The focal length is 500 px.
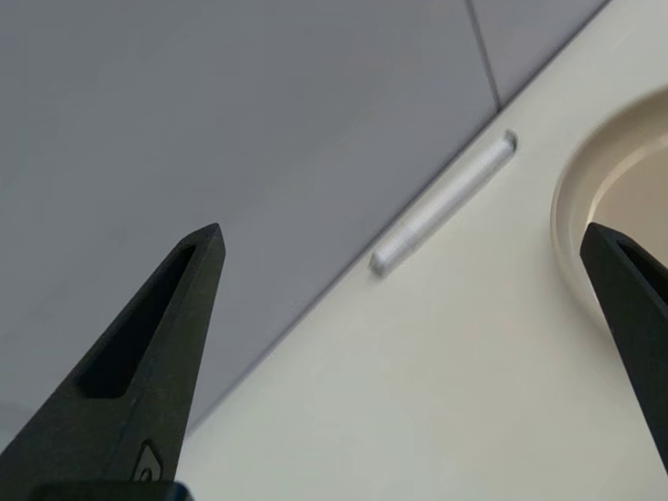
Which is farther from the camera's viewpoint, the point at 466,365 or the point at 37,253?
the point at 466,365

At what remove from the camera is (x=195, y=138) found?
308mm

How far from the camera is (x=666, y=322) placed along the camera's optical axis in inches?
3.29

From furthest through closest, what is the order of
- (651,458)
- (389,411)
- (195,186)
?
(389,411)
(195,186)
(651,458)

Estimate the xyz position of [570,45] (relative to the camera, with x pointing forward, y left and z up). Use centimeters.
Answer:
(43.6, -21.4, 18.6)

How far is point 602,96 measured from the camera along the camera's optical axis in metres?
0.391

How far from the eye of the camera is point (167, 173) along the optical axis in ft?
1.014

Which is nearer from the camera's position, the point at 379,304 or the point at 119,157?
the point at 119,157

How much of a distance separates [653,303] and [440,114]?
13.45 inches

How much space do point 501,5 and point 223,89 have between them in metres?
0.234

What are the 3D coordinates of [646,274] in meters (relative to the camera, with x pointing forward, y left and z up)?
(0.096, -0.064, -0.005)

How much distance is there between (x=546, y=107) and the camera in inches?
16.32

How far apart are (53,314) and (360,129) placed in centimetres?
23.7

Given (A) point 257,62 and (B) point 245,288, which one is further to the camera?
(B) point 245,288

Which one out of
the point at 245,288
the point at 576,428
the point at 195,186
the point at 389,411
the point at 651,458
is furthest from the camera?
the point at 245,288

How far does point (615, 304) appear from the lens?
0.337 ft

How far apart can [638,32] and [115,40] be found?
0.403m

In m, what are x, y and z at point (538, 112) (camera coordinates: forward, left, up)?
(0.416, -0.176, 0.119)

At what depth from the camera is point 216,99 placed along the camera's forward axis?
303 millimetres

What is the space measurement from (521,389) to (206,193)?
0.790ft

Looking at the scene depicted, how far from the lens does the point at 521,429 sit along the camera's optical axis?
11.77 inches

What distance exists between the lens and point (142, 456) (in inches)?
2.96

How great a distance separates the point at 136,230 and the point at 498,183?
0.900 ft
